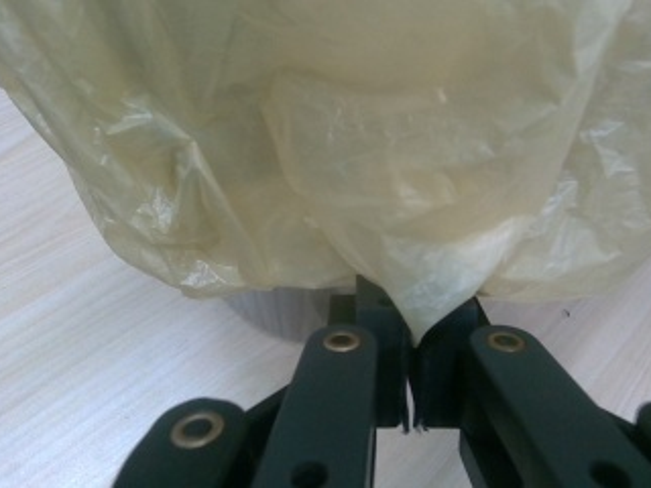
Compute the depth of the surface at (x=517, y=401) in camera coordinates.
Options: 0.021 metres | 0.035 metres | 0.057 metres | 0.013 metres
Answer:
0.057 metres
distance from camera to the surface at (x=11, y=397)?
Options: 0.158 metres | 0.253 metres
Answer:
0.253 metres
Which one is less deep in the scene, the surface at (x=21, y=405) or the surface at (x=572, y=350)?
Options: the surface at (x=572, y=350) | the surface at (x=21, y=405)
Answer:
the surface at (x=21, y=405)
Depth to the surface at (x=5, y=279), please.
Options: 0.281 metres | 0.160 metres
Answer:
0.281 metres
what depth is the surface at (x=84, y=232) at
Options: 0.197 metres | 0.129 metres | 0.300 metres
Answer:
0.300 metres
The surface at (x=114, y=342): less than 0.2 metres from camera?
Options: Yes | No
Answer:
No
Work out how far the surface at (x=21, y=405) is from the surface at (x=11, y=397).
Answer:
0.007 metres
